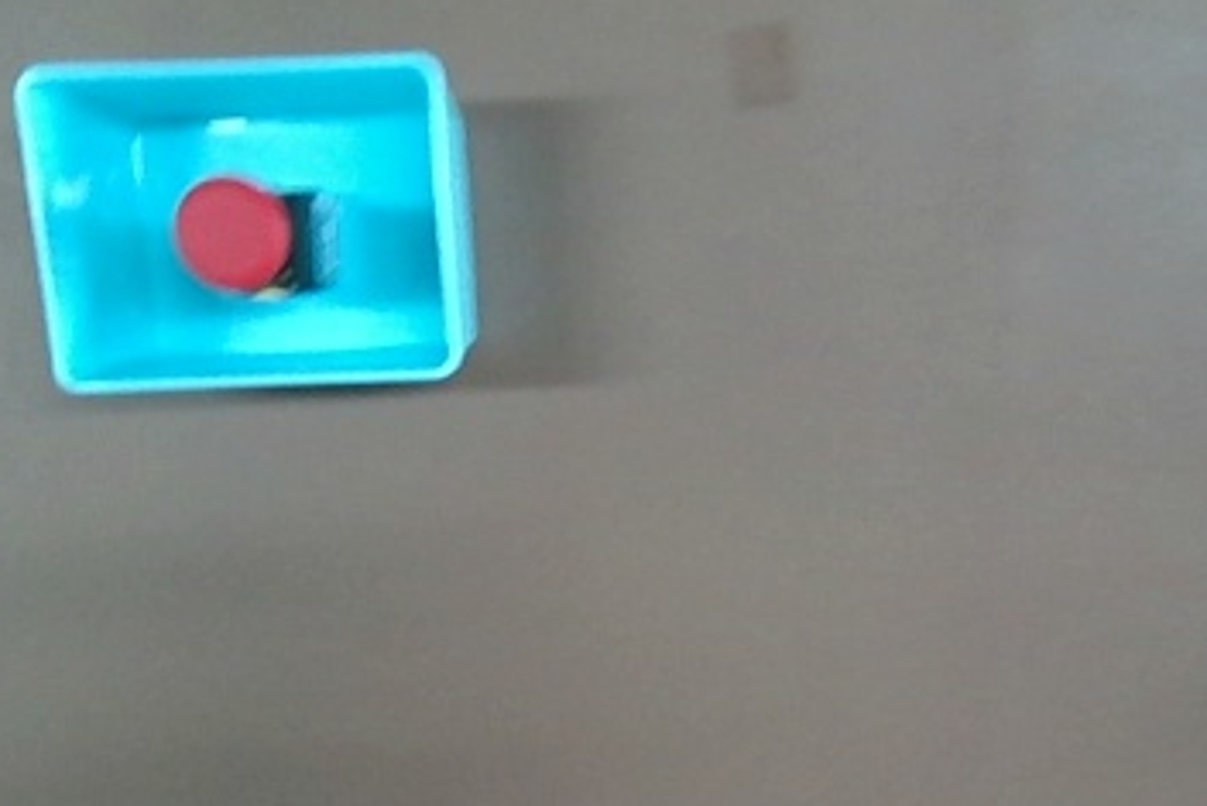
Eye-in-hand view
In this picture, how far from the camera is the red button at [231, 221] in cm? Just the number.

44.8

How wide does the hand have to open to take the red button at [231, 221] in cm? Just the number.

3.9

